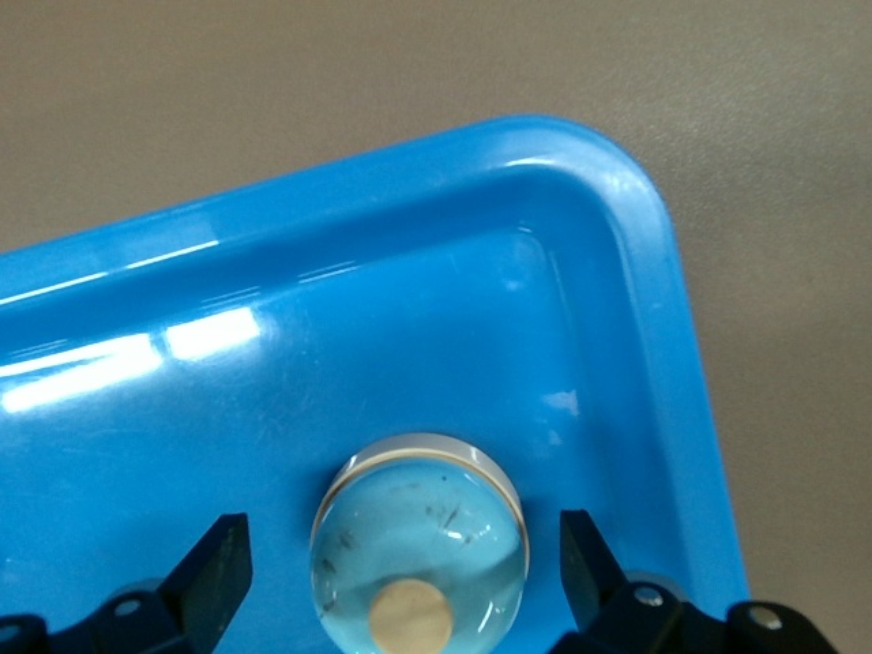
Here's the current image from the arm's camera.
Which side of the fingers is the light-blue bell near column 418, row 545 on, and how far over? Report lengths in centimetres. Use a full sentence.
For the fingers to line up with the light-blue bell near column 418, row 545, the hand should shift 0.6 centimetres right.
